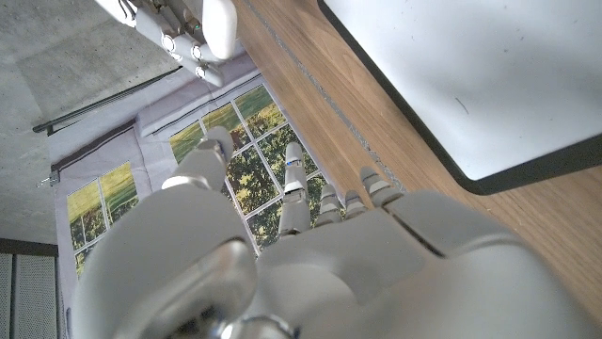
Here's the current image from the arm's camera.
Q: Looking at this photo, what's the depth of the tablet seen at (489, 76)? [meters]
A: 0.14
Q: Looking at this photo, what's the depth of the case seen at (219, 24)? [meters]
A: 0.19
Q: Looking at this photo, what's the depth of pixel (258, 139)? [meters]
A: 0.68
Q: Looking at this photo, what's the depth of pixel (318, 25)? [meters]
A: 0.30
Q: Looking at this photo, what's the depth of pixel (363, 93)? [meters]
A: 0.28
Q: Looking at this photo, what's the depth of pixel (167, 87)? [meters]
A: 0.80
Q: Give the 3D distance separating the tablet seen at (489, 76) and the case seen at (219, 24). [meters]
A: 0.21
Q: Distance from camera to pixel (191, 138) minus distance to pixel (355, 155): what is it? [meters]
A: 0.32
